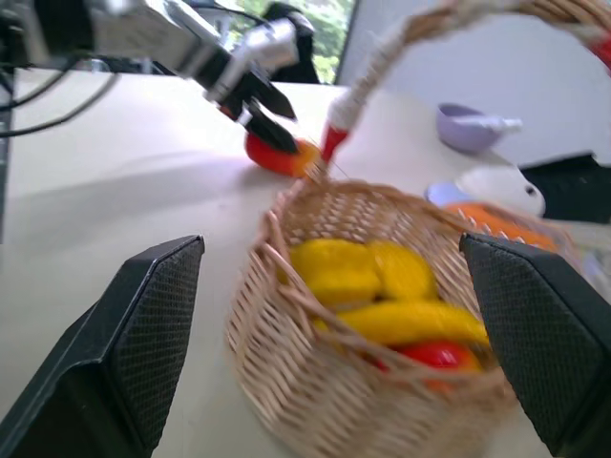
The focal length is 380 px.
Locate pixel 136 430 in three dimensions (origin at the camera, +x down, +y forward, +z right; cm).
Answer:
(3.4, 6.2, -2.7)

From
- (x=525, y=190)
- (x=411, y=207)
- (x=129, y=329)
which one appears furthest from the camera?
(x=525, y=190)

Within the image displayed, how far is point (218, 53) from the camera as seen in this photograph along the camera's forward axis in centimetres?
36.0

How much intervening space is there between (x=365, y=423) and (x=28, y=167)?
406 millimetres

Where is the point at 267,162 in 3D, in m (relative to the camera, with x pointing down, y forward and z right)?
(-0.079, 0.452, -0.039)

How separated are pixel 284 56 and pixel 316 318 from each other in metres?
0.307

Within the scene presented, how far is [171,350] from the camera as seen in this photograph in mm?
76

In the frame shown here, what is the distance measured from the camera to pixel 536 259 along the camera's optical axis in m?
0.074

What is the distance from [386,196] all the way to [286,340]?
16.7cm

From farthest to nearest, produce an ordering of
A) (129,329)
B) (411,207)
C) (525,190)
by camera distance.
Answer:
1. (525,190)
2. (411,207)
3. (129,329)

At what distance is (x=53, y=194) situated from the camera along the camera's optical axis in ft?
1.199

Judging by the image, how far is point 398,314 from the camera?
28.3 cm

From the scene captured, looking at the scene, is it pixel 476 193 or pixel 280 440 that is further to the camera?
pixel 476 193

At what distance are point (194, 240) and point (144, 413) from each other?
4.4cm

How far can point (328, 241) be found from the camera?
281 mm

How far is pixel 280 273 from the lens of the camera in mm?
204

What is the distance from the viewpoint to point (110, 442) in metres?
0.059

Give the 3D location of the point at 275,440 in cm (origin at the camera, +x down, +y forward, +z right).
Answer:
(13.0, 22.8, -1.5)

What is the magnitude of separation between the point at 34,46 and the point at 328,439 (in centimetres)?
33.4

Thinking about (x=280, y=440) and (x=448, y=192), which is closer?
(x=280, y=440)

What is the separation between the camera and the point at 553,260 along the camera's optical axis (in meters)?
0.073
